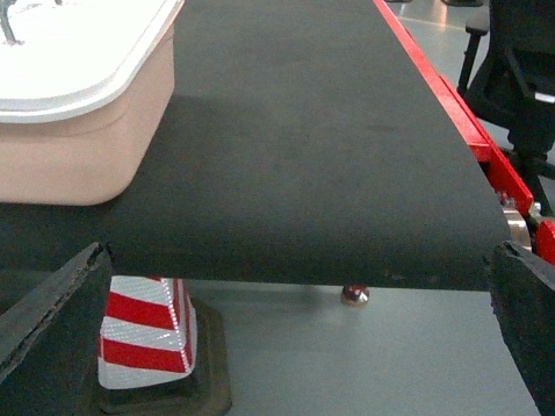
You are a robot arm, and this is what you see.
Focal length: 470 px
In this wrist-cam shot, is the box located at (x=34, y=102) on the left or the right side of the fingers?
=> Left, no doubt.
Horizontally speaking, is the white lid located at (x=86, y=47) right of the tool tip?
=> nope
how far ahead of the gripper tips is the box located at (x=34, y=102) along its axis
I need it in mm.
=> Roughly 238 millimetres ahead of the tips.
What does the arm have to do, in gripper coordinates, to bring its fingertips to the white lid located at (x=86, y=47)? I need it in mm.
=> Go 166 millimetres left, 59 millimetres down and 330 millimetres forward.
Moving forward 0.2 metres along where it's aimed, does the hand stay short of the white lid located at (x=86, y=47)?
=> yep
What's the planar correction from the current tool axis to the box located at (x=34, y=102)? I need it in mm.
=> Aligning the claw with the box located at (x=34, y=102) in the gripper frame takes 177 millimetres left and 72 millimetres down.
